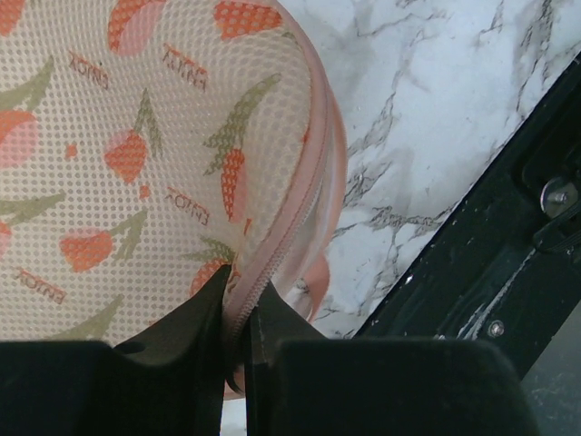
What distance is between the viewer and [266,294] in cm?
10.6

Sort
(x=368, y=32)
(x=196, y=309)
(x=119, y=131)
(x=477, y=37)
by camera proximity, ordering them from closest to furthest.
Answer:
(x=196, y=309) → (x=119, y=131) → (x=368, y=32) → (x=477, y=37)

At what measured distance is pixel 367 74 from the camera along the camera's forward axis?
23.8cm

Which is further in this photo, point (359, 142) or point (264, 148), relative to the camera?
point (359, 142)

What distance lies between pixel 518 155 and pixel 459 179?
0.049 metres

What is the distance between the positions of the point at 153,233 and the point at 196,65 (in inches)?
3.02

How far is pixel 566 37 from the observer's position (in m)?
0.277

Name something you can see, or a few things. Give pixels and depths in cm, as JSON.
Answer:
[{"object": "bag", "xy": [96, 154], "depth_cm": 16.6}]

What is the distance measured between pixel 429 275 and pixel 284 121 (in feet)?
0.639

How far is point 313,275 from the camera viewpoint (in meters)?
0.235

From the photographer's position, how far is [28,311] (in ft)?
0.555

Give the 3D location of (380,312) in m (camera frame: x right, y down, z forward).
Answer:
(0.057, 0.061, 0.256)

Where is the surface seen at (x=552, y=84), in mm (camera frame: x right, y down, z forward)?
(175, -89, 278)

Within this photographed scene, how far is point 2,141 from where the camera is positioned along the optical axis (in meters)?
0.160

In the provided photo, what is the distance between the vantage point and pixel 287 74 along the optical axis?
0.354ft

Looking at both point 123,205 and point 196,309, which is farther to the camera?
point 123,205

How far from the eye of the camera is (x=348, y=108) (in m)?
0.236

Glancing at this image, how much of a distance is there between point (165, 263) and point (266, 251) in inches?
3.42
